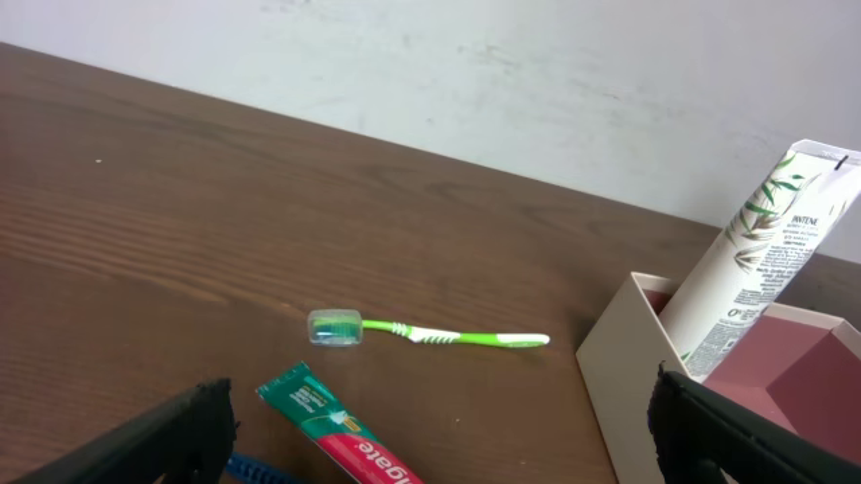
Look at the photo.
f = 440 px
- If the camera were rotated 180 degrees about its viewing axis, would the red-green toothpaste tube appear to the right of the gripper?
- Yes
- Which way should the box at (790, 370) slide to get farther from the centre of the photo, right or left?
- Right
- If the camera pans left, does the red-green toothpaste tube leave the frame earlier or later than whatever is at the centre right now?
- Later
